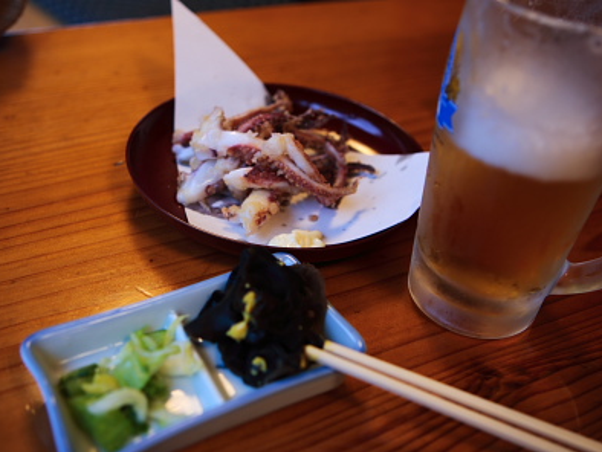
* **the golden beer near (498, 223) est. width:** 7.6 centimeters.
* **farther one between the grilled squid dish near (263, 164) and the frothy beer foam:** The grilled squid dish.
* **the blue label on mug / the grilled squid dish near (263, 164) larger:** The grilled squid dish.
